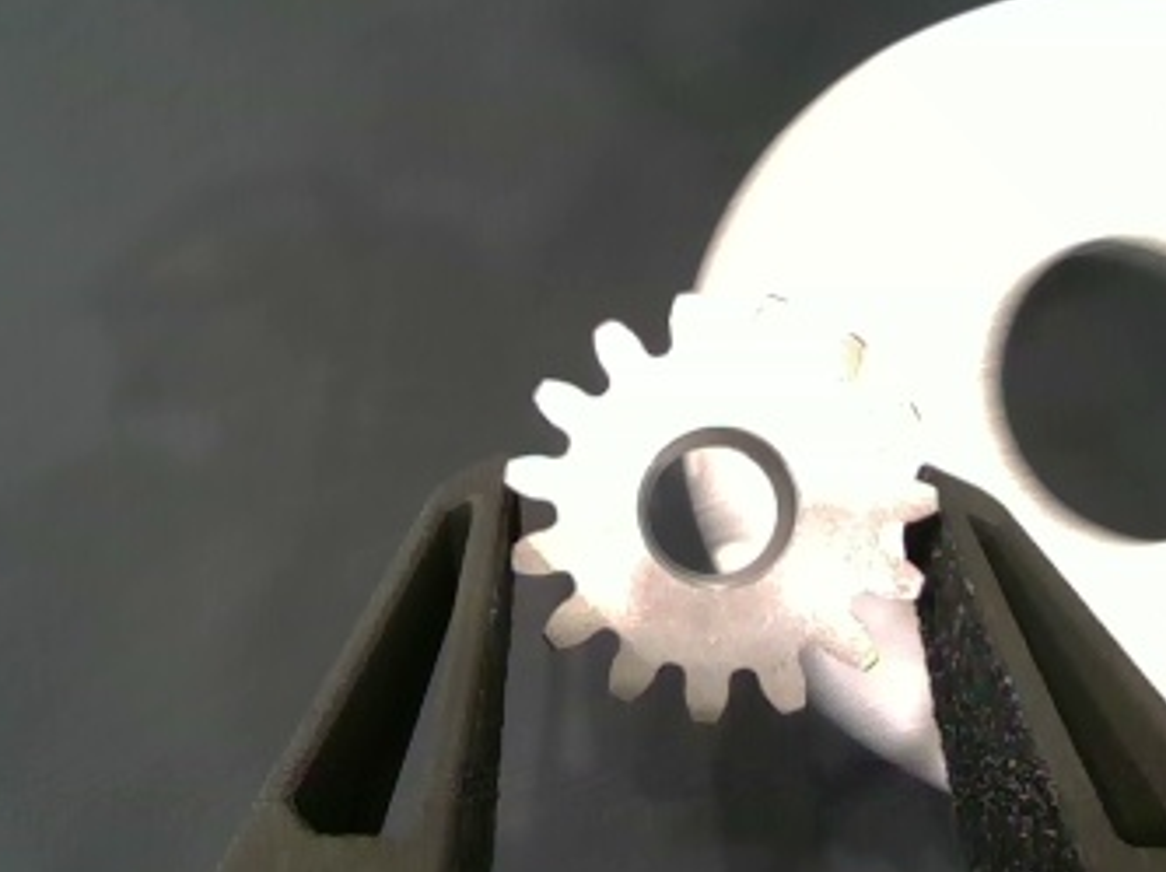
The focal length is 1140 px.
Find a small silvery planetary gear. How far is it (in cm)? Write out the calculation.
Position in the image: (761, 390)
Endpoints: (705, 297), (736, 671)
Size in pixels = sqrt((736 - 705)^2 + (671 - 297)^2) = 375 px
Physical size: about 3.6 cm
Distance from the camera = focal length * physical size / size in pixels = 1140 * 3.6 / 375 = 10.9 cm
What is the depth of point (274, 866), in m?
0.073
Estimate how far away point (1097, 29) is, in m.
0.187
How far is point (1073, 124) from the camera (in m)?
0.186
